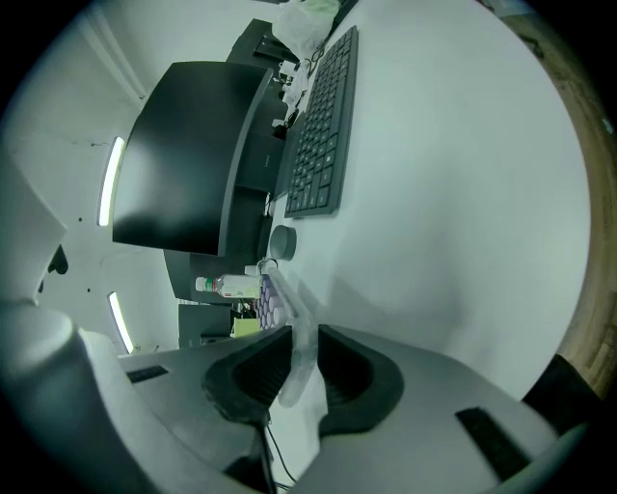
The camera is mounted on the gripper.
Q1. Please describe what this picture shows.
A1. The picture shows a fisheye view, turned on its side, of a white desk with a black keyboard, a dark monitor, a bottle and other items, with the gripper holding a translucent object in the foreground.

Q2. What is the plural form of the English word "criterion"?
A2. The plural form of "criterion" is "criteria".

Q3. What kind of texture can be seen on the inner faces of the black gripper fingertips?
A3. A ribbed texture

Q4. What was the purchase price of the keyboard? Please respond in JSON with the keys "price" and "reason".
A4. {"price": null, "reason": "The purchase price cannot be determined from the photo."}

Q5. Roughly how far is the point at x=275, y=302 from the point at x=368, y=274 in the actual scene, in mm? No need to be exact. Don't use digits.
A5. ninety-one millimetres

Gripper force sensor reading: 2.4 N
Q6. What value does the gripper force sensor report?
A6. 2.4 N

